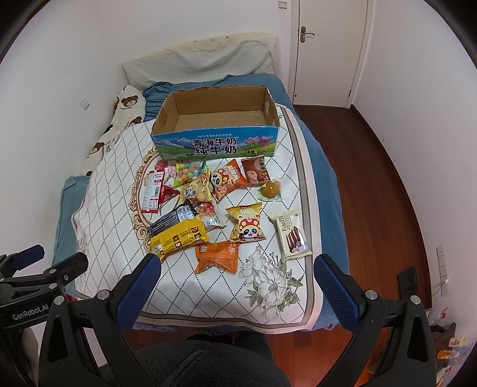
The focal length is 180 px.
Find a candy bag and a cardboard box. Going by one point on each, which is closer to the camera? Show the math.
Candy bag: at (247, 230), depth ≈ 39.9 cm
Cardboard box: at (224, 121), depth ≈ 60.3 cm
Depths: 39.9 < 60.3
Closer: candy bag
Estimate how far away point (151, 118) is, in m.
1.252
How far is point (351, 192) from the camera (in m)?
1.300
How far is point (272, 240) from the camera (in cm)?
42.7
